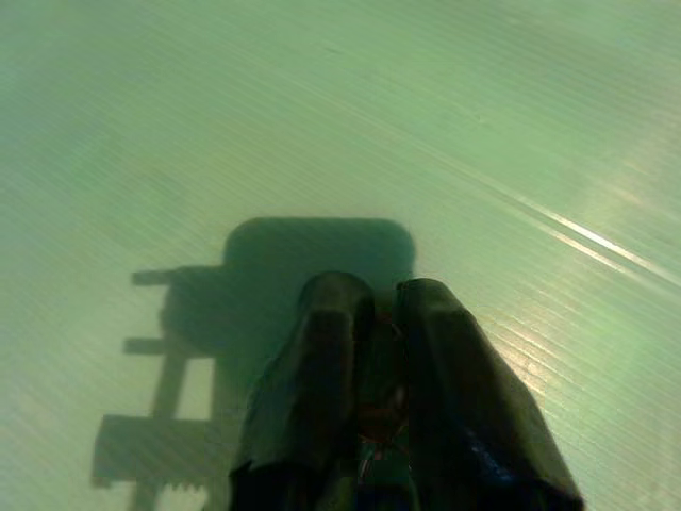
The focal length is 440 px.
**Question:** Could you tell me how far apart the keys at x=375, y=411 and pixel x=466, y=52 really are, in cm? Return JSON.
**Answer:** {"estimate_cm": 10.4}

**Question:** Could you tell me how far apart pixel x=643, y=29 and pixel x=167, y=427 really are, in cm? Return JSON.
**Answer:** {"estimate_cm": 17.2}

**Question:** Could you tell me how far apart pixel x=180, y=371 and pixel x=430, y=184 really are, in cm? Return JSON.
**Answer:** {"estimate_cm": 8.3}

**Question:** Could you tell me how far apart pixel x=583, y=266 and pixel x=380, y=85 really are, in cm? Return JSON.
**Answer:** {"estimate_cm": 7.5}

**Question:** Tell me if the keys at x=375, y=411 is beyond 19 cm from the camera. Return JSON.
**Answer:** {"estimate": false}

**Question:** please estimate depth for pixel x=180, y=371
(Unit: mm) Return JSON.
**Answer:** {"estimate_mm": 110}

